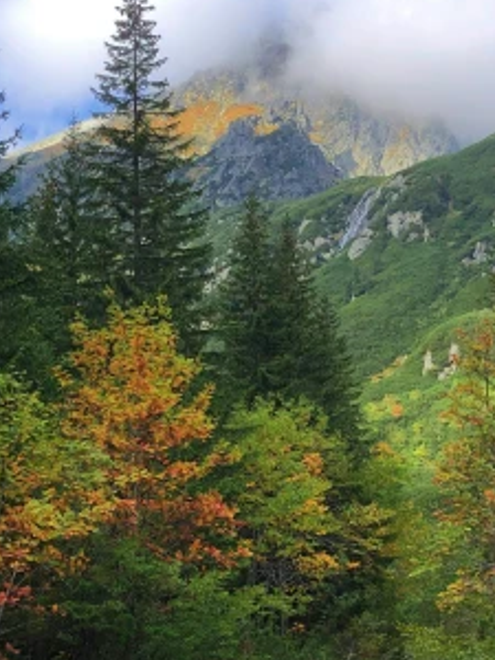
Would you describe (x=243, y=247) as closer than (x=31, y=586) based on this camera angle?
No

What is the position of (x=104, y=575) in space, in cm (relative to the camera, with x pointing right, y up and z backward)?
(-253, -438, -1703)

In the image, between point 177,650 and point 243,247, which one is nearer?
point 177,650

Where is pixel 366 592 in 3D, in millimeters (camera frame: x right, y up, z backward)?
(4151, -9190, -32850)

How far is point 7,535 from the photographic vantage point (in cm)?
1504

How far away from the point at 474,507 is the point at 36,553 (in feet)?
52.1

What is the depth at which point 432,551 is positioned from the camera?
28.5 meters

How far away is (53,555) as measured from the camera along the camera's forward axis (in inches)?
612

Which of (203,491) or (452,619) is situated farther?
(452,619)

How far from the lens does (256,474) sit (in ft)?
86.7

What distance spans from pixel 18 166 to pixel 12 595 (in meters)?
8.85

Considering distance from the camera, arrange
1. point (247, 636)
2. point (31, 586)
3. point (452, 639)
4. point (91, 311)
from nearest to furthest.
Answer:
point (452, 639) → point (31, 586) → point (247, 636) → point (91, 311)

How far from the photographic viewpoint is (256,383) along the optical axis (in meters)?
34.7

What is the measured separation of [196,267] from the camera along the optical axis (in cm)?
3317

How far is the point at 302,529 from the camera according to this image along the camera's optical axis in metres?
26.1

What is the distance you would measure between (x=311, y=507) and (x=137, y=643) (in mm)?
8806

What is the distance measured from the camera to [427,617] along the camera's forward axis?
1410 inches

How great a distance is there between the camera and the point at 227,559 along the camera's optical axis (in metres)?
20.3

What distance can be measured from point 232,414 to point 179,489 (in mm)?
7148

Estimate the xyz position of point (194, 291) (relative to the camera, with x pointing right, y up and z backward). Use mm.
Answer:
(-1704, 1222, -31791)

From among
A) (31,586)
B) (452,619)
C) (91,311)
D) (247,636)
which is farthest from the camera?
(452,619)

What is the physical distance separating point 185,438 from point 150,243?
1343 centimetres

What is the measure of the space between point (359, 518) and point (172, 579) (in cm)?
1566
